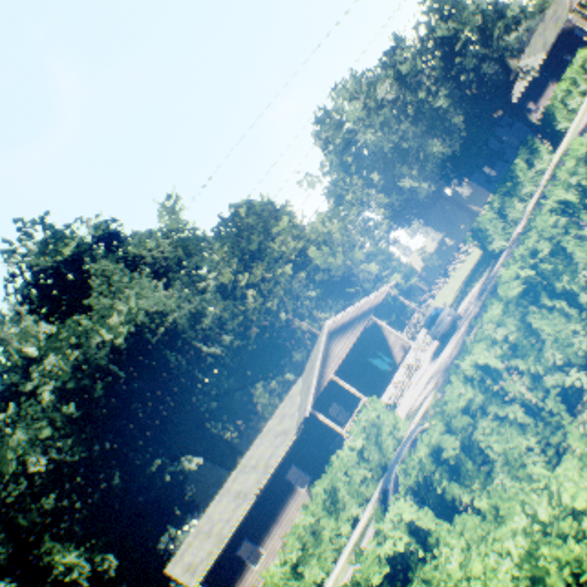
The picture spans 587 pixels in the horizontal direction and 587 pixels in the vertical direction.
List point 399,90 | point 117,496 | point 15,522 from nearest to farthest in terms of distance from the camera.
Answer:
1. point 399,90
2. point 15,522
3. point 117,496

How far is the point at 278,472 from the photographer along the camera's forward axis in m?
40.2

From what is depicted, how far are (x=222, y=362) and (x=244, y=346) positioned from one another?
119 inches

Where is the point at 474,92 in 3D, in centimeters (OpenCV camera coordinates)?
(1329, -1483, 4008)

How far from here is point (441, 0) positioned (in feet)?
111

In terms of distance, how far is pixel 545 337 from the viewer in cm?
989

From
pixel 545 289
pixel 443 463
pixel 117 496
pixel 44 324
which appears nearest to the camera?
pixel 443 463

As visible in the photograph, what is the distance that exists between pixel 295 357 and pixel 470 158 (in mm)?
46476

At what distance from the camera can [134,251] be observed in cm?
6573

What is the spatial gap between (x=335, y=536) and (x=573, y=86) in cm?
3388

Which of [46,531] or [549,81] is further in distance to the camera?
[549,81]

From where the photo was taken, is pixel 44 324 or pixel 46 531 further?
pixel 44 324

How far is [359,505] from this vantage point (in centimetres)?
2556

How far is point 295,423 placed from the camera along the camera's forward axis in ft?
136

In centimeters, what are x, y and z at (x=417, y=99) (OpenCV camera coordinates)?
(910, -1425, 4047)

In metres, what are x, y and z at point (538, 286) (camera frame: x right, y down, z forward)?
(4.54, -0.16, 10.39)

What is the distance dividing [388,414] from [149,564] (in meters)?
37.3

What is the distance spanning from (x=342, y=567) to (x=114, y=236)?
163 ft

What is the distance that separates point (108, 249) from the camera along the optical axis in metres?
65.0

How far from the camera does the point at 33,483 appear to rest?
50386 mm

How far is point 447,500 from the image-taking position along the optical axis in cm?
876

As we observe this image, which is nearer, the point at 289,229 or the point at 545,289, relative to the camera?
the point at 545,289

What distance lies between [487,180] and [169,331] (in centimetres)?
3419
